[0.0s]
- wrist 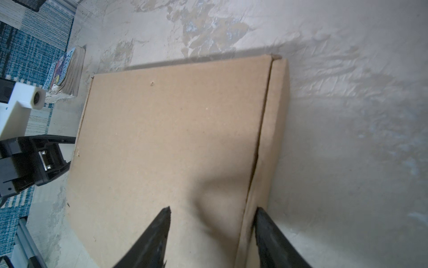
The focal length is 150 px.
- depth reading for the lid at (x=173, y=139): 12.8 centimetres
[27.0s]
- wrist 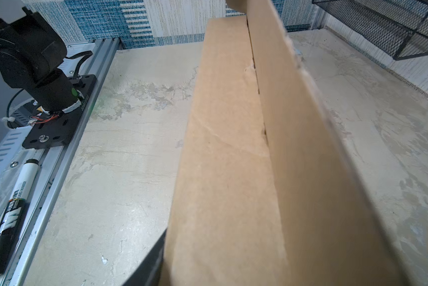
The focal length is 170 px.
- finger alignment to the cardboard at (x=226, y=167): right: 0.2 centimetres, up: 3.5 centimetres
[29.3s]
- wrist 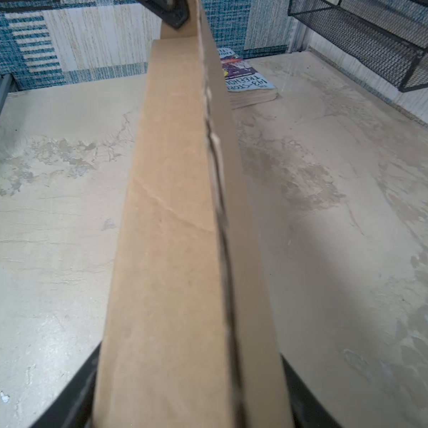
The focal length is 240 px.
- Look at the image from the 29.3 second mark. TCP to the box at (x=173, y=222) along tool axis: 1.4 centimetres
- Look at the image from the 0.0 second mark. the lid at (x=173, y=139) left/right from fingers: left: 3.1 centimetres
